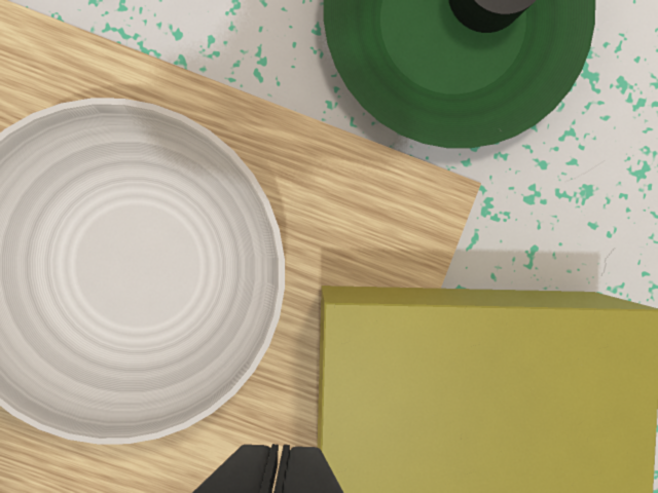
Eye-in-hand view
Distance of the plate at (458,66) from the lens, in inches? Seen from the camera, the plate at (458,66) lies at a depth of 13.3 inches.
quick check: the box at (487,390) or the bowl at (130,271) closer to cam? From the camera's viewpoint, the closer of the box at (487,390) and the bowl at (130,271) is the box.
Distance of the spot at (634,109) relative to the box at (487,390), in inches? The spot at (634,109) lies at a distance from the box at (487,390) of about 7.7 inches.
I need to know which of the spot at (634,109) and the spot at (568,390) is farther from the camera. From the camera's viewpoint, the farther of the spot at (634,109) and the spot at (568,390) is the spot at (634,109).
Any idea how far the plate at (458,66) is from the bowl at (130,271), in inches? Between the plate at (458,66) and the bowl at (130,271), the distance is 8.8 inches.
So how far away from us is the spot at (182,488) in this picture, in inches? The camera depth at the spot at (182,488) is 13.6 inches.
